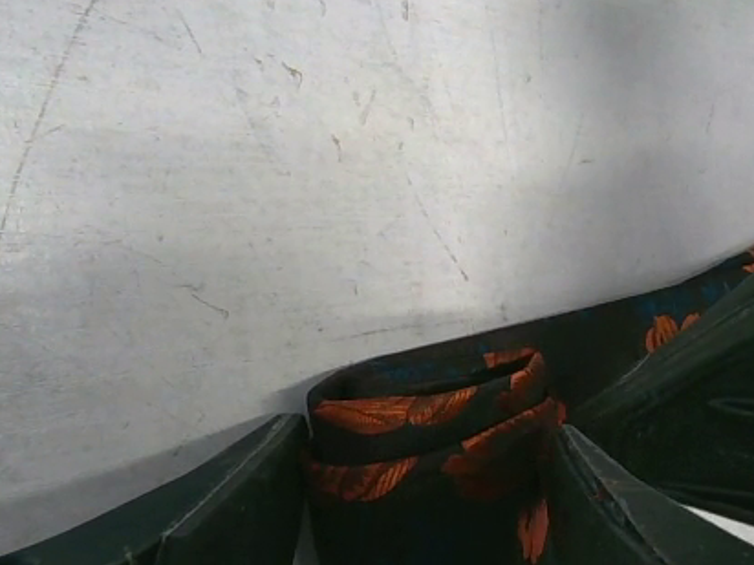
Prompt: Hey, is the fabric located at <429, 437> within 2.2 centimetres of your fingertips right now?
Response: Yes

